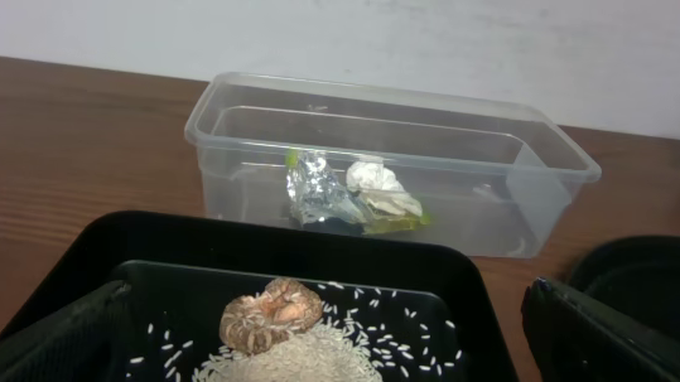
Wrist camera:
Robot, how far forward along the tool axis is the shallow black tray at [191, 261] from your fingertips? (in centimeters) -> 16.7 centimeters
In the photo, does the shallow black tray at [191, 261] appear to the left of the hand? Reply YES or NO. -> YES
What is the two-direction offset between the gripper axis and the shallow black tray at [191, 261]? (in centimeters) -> left by 10.4 centimeters, then down by 13.2 centimeters
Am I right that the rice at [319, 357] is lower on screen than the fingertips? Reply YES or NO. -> YES
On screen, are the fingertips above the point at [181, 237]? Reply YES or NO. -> NO
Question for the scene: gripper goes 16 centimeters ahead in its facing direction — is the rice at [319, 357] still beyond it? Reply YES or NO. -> NO
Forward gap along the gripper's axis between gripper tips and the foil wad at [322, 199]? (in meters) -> 0.202 meters
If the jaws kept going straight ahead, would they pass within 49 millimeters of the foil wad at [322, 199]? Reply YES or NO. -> NO
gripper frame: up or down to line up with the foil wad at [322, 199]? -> down
